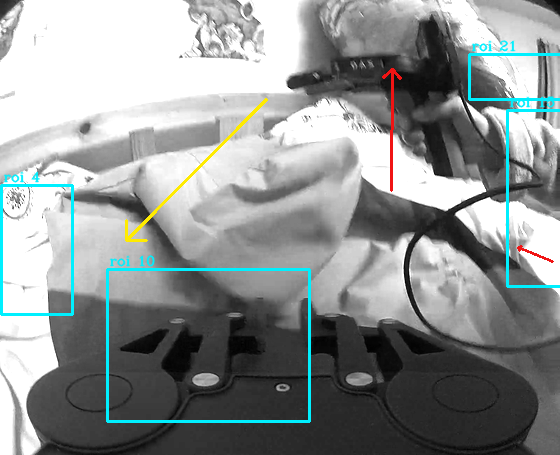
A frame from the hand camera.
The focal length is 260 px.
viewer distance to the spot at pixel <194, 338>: 0.09 metres.
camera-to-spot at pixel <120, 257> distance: 0.21 metres.
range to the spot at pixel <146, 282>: 0.21 metres.
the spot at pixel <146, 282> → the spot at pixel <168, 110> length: 0.36 metres.
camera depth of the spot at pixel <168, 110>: 0.41 metres.
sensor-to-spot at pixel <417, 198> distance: 0.42 metres.
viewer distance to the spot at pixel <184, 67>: 0.44 metres.
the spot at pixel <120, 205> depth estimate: 0.27 metres.
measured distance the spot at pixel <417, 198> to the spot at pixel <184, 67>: 0.54 metres.
